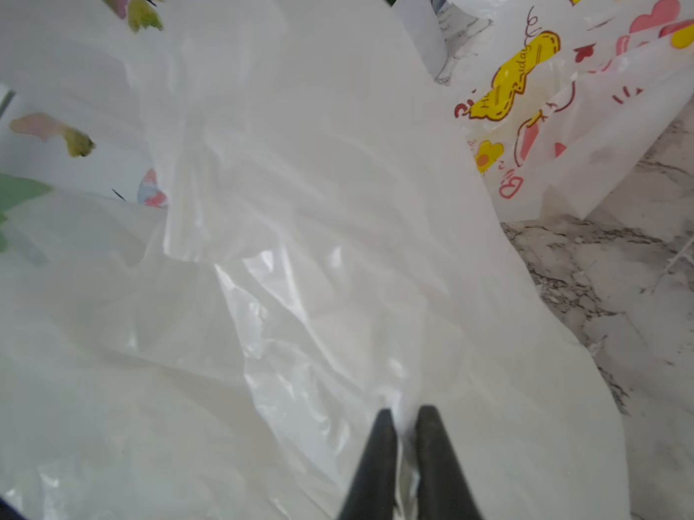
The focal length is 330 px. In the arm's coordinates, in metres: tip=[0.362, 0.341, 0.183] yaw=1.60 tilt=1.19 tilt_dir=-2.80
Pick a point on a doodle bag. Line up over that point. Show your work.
Doodle bag: at (621, 25)
Going straight down, the gripper lands at: (571, 467)
Offset right in the picture ≈ 0.124 m
Offset up in the picture ≈ 0.250 m
Picture right, in the arm's axes = (cos(yaw), sin(yaw)) = (cos(1.60), sin(1.60)) = (-0.029, 1.000)
Picture up, in the arm's axes = (-sin(yaw), cos(yaw)) = (-1.000, -0.029)
Move = offset right × picture right + offset up × picture up = 0.124 × (-0.029, 1.000) + 0.250 × (-1.000, -0.029) = (-0.254, 0.117) m
New position = tip + move = (0.362, 0.341) + (-0.254, 0.117) = (0.108, 0.458) m
Length of the move = √((-0.254)² + 0.117²) = 0.280 m
Lined up to begin with (within 0.02 m)? 0.280 ≥ 0.02, so no
